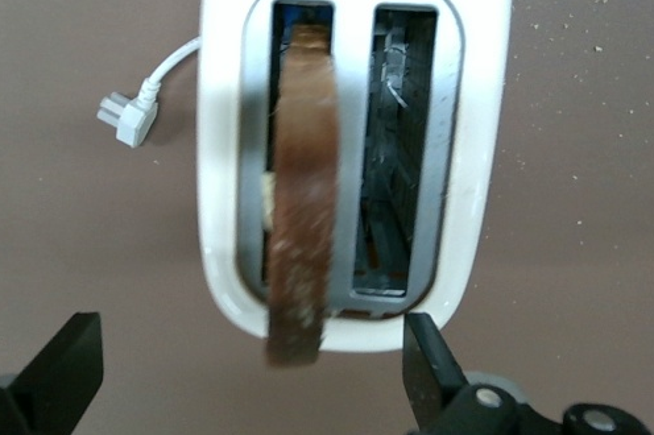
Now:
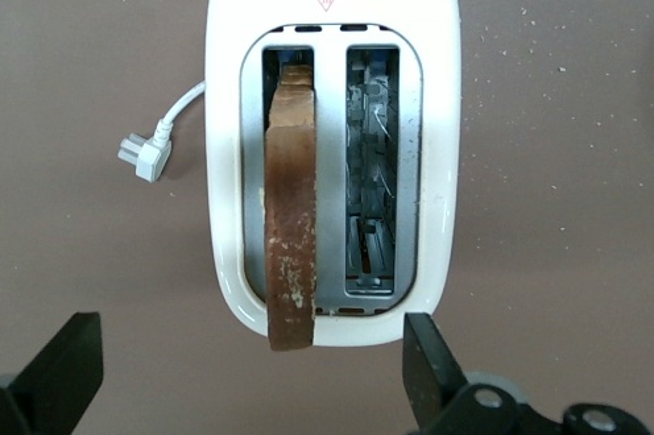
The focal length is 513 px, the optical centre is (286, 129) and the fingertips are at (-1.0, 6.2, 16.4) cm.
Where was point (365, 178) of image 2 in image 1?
[376, 159]
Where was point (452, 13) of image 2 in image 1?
out of view
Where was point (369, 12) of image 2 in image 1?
out of view
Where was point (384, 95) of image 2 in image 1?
[401, 66]
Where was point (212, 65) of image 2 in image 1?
[211, 18]
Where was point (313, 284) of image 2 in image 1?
[325, 299]
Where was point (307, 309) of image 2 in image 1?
[315, 328]
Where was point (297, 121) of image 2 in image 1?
[316, 94]
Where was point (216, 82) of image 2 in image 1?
[214, 38]
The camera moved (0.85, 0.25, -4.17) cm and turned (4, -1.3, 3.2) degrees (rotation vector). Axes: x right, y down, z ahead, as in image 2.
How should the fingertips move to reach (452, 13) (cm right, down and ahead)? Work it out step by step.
Same point in image 1: out of view, so can't triangulate
Estimated depth ≈ 24.2 cm
Right of the camera = (x - centre x) × depth / focal length = (452 - 286) × 24.2 / 513 = 7.8 cm
Down from the camera = (y - centre y) × depth / focal length = (13 - 129) × 24.2 / 513 = -5.5 cm
From the fingertips = (right, down, depth) - fingertips = (7.8, -5.5, 24.2) - (-1.0, 6.2, 16.4) = (8.8, -11.7, 7.8) cm
Between the fingers? no
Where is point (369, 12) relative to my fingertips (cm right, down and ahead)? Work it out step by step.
Same point in image 1: out of view, so can't triangulate
Estimated depth ≈ 24.1 cm
Right of the camera = (x - centre x) × depth / focal length = (369 - 286) × 24.1 / 513 = 3.9 cm
Down from the camera = (y - centre y) × depth / focal length = (12 - 129) × 24.1 / 513 = -5.5 cm
From the fingertips = (right, down, depth) - fingertips = (3.9, -5.5, 24.1) - (-1.0, 6.2, 16.4) = (4.9, -11.7, 7.7) cm
Between the fingers? no
